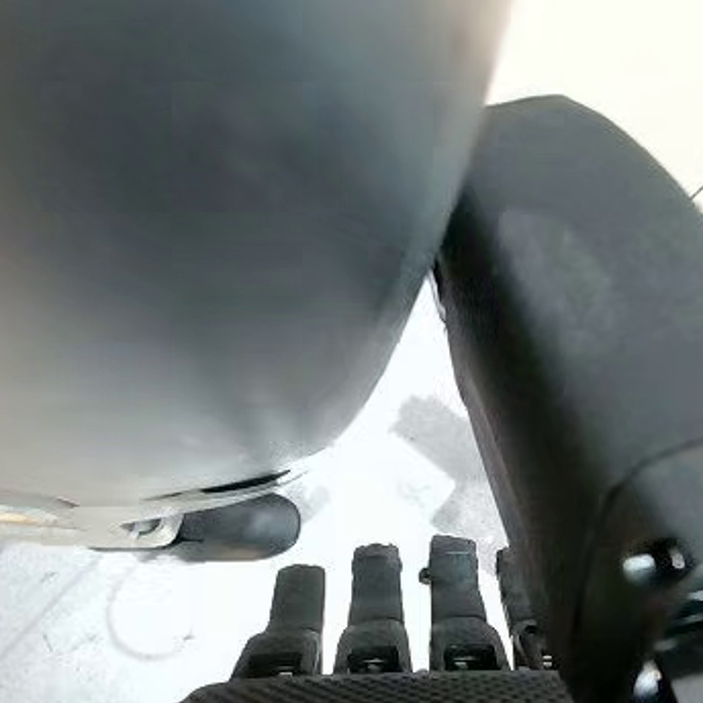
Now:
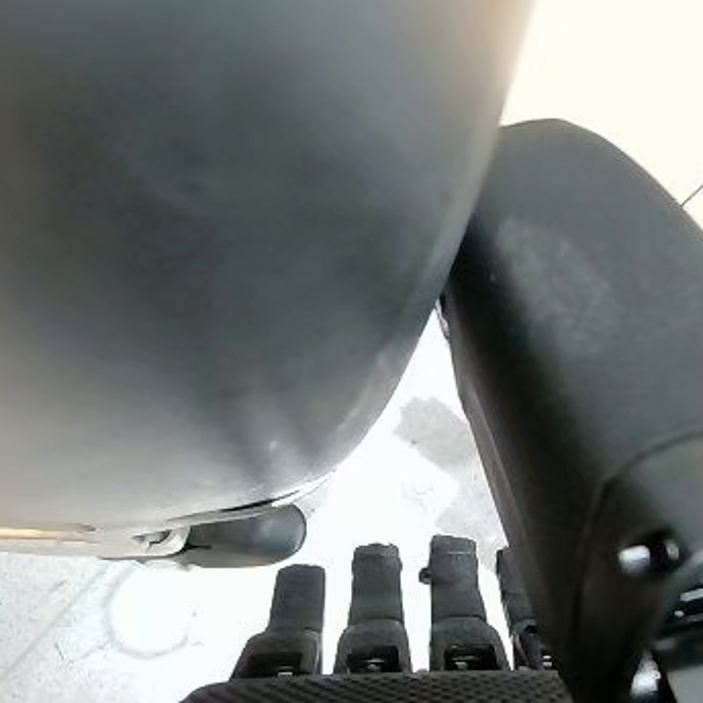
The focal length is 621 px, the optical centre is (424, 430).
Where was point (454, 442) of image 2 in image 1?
[453, 439]
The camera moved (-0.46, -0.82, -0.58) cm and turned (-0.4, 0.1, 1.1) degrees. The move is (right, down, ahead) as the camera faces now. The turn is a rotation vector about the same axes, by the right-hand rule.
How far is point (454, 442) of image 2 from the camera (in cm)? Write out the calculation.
Match in image 1: (453, 439)
Lens distortion: small
Corrected for the turn = (453, 439) rotated by (0.4, -0.1, -1.1) degrees = (452, 434)
Shift in y = 434 - 442 = -8 px, too small to triangulate
Depth by eye ≈ 80.1 cm
